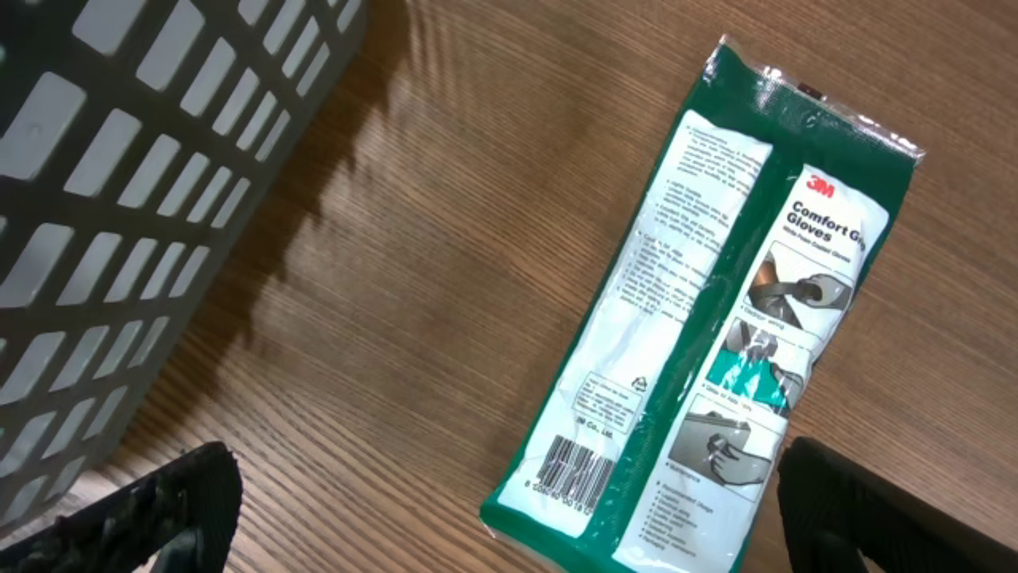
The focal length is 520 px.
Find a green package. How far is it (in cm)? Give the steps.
Position in the image: (627, 494)
Endpoints: (604, 283), (806, 384)
Span in the image = sqrt((806 - 604)**2 + (384 - 283)**2) = 226 px
True span ~ 12.2 cm
Depth = focal length * true span / span in the image = 520 * 12.2 / 226 = 28.1 cm
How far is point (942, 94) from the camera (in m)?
0.307
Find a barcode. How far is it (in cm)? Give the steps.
Position in the image: (575, 471)
Endpoints: (544, 461), (603, 489)
Span in the image = sqrt((603 - 544)**2 + (489 - 461)**2) = 65 px
True span ~ 3.5 cm
Depth = focal length * true span / span in the image = 520 * 3.5 / 65 = 28.0 cm
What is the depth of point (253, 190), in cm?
25.1
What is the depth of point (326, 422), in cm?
28.1
